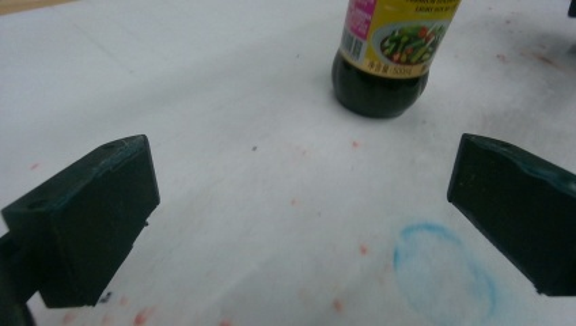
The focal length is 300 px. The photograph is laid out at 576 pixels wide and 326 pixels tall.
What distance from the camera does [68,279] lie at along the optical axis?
56mm

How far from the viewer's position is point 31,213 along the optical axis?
50mm

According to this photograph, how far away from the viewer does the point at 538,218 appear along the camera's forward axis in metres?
0.065

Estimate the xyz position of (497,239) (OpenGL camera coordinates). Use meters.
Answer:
(0.053, -0.019, -0.074)

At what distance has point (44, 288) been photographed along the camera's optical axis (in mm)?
56

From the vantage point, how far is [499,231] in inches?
2.90

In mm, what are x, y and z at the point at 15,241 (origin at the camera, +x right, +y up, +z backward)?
(-48, -14, -52)

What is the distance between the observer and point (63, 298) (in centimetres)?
5.7

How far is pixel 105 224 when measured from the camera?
64mm

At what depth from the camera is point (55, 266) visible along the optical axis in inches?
2.15

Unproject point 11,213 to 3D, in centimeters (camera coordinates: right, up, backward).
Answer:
(-4.7, -0.9, -5.0)

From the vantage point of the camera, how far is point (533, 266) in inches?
2.63
